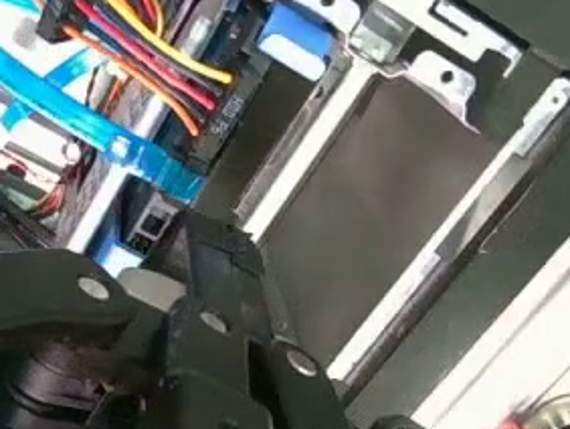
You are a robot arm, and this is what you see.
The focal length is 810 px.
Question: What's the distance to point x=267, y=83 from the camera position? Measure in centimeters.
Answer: 20.6 centimeters

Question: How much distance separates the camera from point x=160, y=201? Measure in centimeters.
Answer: 21.0 centimeters

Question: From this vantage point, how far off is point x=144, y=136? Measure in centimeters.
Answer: 21.1 centimeters

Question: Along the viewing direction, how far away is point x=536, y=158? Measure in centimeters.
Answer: 20.8 centimeters

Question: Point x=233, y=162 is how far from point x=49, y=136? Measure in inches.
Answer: 6.5 inches

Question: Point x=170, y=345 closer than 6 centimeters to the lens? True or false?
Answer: false

